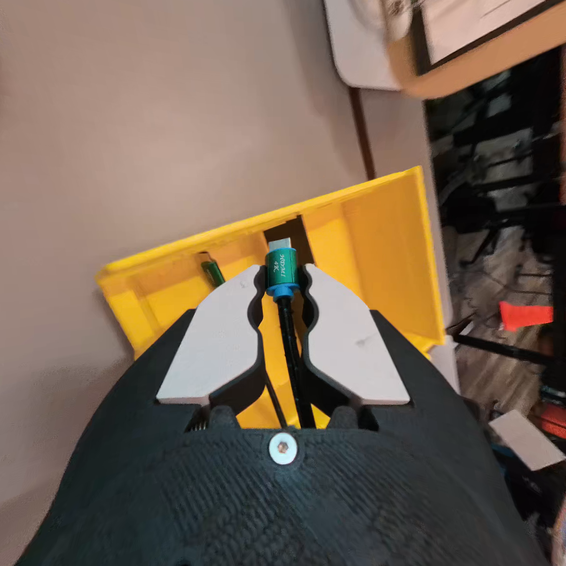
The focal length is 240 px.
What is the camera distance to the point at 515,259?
2.645 m

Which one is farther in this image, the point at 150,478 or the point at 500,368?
the point at 500,368

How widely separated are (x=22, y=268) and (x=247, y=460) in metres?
0.225

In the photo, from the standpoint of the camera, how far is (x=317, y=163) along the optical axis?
30.0cm

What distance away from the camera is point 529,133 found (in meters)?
2.346

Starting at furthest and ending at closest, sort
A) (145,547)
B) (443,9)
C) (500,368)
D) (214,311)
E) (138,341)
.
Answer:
(500,368) > (443,9) > (138,341) > (214,311) > (145,547)

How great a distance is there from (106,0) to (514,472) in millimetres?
3572

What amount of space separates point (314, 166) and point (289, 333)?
9.86 inches

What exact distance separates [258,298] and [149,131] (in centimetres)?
20.2

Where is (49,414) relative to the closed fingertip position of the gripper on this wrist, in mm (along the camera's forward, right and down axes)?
(42, -183, 111)

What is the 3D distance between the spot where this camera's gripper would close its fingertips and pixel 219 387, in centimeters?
8.9

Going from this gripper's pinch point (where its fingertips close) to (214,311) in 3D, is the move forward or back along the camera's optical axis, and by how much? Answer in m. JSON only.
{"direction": "back", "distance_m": 0.052}

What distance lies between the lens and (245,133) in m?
0.250

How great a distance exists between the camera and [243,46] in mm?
241

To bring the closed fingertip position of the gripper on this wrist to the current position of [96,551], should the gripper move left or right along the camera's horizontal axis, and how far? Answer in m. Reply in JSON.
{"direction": "left", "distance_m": 0.030}

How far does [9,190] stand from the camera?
0.543ft

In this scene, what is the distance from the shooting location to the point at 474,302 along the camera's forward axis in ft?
7.260

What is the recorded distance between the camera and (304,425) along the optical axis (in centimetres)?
10.2

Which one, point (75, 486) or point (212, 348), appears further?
point (212, 348)

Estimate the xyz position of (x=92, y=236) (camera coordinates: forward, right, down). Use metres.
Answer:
(0.191, -0.154, -0.037)

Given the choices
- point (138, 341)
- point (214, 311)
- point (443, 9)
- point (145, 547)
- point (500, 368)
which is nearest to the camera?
point (145, 547)

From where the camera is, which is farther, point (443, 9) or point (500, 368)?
point (500, 368)

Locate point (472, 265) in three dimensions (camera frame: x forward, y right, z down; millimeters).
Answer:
(2112, 1684, -159)

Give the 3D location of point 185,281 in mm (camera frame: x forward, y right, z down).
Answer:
(228, -93, -1)

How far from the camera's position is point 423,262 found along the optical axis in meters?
0.270

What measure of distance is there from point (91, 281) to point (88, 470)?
18.8cm

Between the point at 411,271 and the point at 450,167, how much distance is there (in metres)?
2.005
